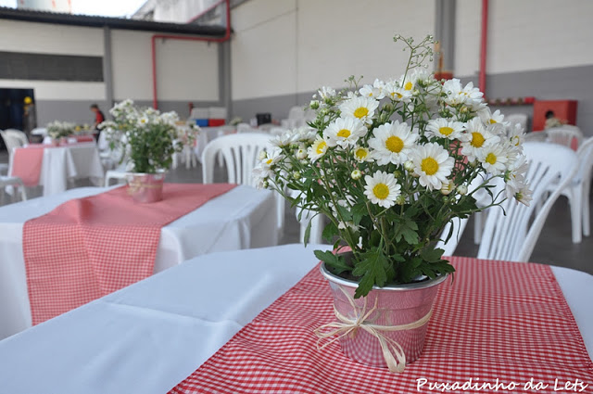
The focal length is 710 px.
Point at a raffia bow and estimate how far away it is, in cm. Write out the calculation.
Pixel: (372, 329)
Endpoints: (316, 328), (421, 326)
Span in pixels = √((421 − 316)² + (328 − 326)²) = 105 px
True span ≈ 10.9 cm
Distance from the camera = focal length × true span ÷ span in pixels = 710 × 10.9 ÷ 105 = 73.7 cm
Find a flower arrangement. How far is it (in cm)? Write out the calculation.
Pixel: (395, 169)
Endpoints: (300, 208), (519, 128)
Span in pixels = √((519 − 300)² + (208 − 128)²) = 233 px
True span ≈ 23.8 cm
Distance from the camera = focal length × true span ÷ span in pixels = 710 × 23.8 ÷ 233 = 72.5 cm
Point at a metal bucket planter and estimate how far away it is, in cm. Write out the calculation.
Pixel: (382, 321)
Endpoints: (320, 327), (427, 323)
Span in pixels = √((427 − 320)² + (327 − 323)²) = 107 px
True span ≈ 11.2 cm
Distance from the camera = focal length × true span ÷ span in pixels = 710 × 11.2 ÷ 107 = 74.3 cm
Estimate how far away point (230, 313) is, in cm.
90.8
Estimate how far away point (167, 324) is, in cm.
87.1
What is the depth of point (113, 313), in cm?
89.7
